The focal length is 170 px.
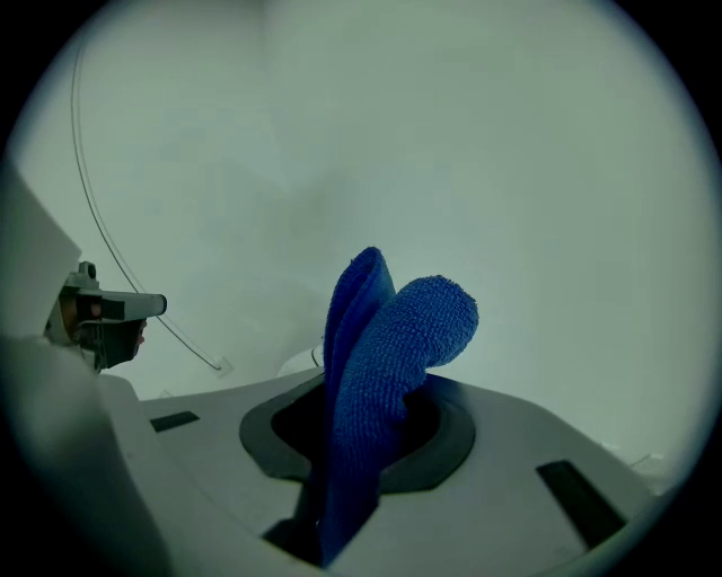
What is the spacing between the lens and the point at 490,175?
24.6cm

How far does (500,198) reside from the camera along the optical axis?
0.814ft

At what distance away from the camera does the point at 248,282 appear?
2.189 feet

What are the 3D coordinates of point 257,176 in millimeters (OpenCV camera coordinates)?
(-436, -464, 588)

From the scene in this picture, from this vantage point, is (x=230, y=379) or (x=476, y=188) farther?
(x=230, y=379)

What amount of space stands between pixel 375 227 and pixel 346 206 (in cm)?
11.5

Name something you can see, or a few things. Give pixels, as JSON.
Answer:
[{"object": "folded blue terry cloth", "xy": [389, 337]}]

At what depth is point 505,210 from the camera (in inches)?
9.76

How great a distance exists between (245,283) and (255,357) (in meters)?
0.381

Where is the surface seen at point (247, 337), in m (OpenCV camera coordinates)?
(-0.529, 0.244, 0.699)

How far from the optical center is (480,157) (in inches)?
9.62

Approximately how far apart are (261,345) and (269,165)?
32.66 inches

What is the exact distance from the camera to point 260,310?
2.376 ft

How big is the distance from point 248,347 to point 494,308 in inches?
37.22

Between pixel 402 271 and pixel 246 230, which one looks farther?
pixel 246 230

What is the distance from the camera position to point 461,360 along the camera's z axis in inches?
15.89

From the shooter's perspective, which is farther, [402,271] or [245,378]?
[245,378]

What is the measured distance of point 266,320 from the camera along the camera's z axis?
756 millimetres
